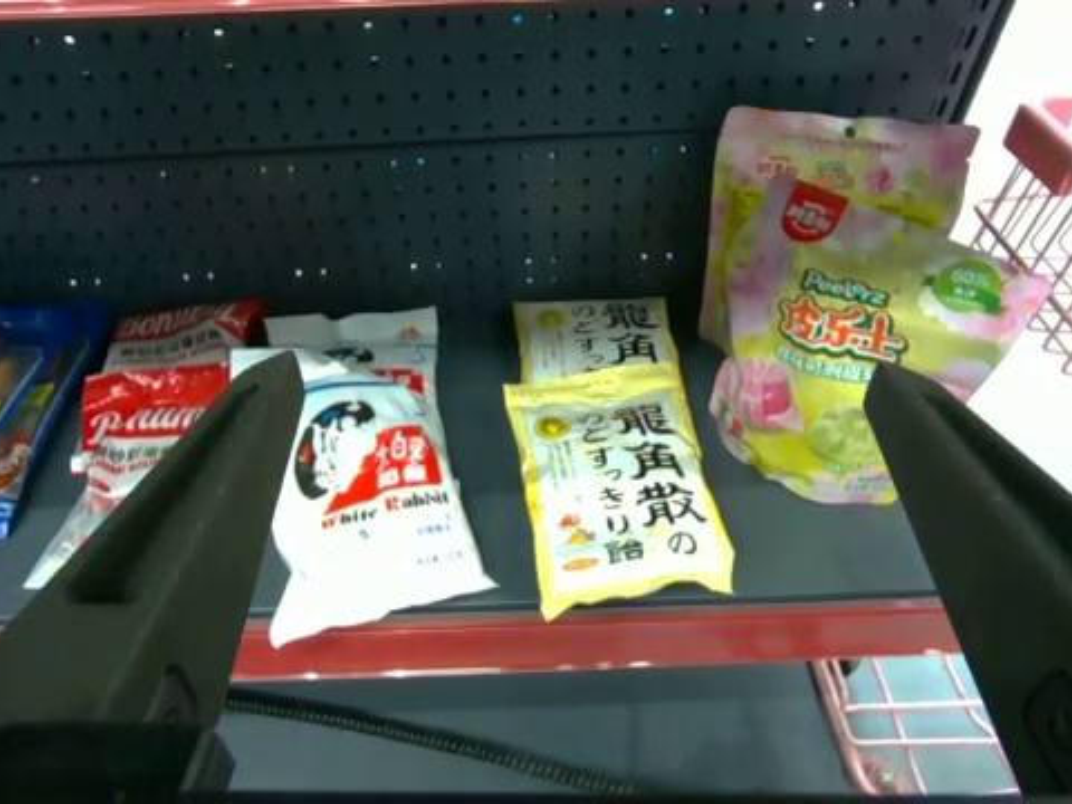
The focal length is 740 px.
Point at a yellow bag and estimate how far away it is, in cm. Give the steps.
Pixel: (628, 525)
Edge pixels: (528, 504), (700, 475)
Size in the image = sqrt((700 - 528)^2 + (504 - 475)^2) = 174 px
Actual size ≈ 10.4 cm
Distance from the camera = focal length * actual size / size in the image = 740 * 10.4 / 174 = 44.2 cm
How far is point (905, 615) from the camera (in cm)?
41.0
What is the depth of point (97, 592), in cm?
7.9
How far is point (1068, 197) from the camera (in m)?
0.399
